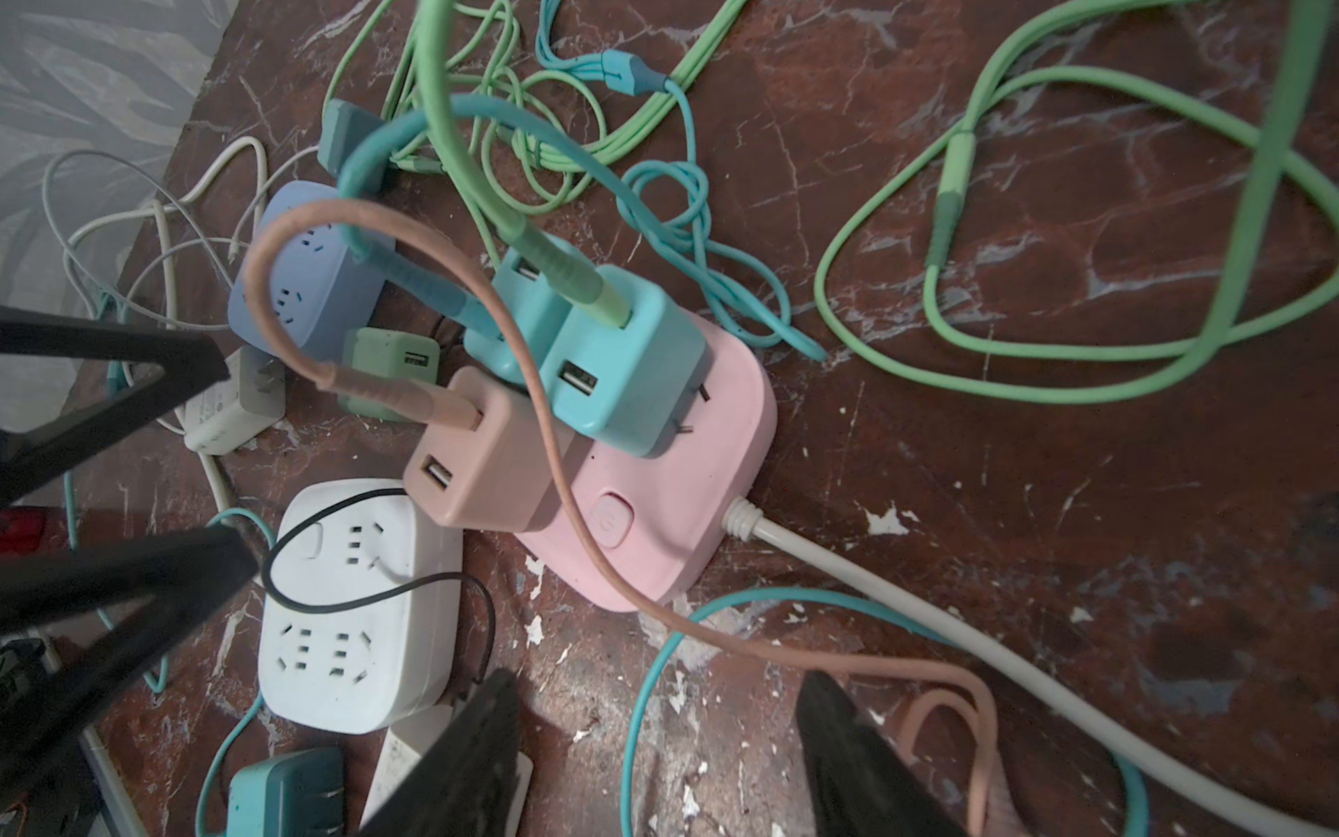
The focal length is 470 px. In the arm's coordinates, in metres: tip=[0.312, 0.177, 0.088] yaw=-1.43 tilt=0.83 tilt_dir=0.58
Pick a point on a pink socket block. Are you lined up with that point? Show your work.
Pink socket block: at (653, 503)
Going straight down, the gripper lands at: (743, 634)
Gap right in the picture ~ -0.021 m
Gap up in the picture ~ 0.040 m
Picture right, in the arm's axes = (cos(yaw), sin(yaw)) = (cos(-1.43), sin(-1.43)) = (0.140, -0.990)
Picture up, in the arm's axes = (-sin(yaw), cos(yaw)) = (0.990, 0.140)
Move = gap right * picture right + gap up * picture up = -0.021 * (0.140, -0.990) + 0.040 * (0.990, 0.140) = (0.037, 0.026) m
New position = tip + move = (0.312, 0.177) + (0.037, 0.026) = (0.349, 0.203) m
Length of the move = sqrt(0.037**2 + 0.026**2) = 0.045 m
Lined up (within 0.02 m)? 0.045 >= 0.02, so no
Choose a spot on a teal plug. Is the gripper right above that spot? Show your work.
Teal plug: at (286, 794)
Going straight down, the gripper lands at: (743, 634)
Gap right in the picture ~ -0.197 m
Gap up in the picture ~ -0.067 m
Picture right, in the arm's axes = (cos(yaw), sin(yaw)) = (cos(-1.43), sin(-1.43)) = (0.140, -0.990)
Picture up, in the arm's axes = (-sin(yaw), cos(yaw)) = (0.990, 0.140)
Move = gap right * picture right + gap up * picture up = -0.197 * (0.140, -0.990) + (-0.067) * (0.990, 0.140) = (-0.094, 0.186) m
New position = tip + move = (0.312, 0.177) + (-0.094, 0.186) = (0.218, 0.363) m
Length of the move = sqrt((-0.094)**2 + 0.186**2) = 0.208 m
Lined up (within 0.02 m)? 0.208 >= 0.02, so no
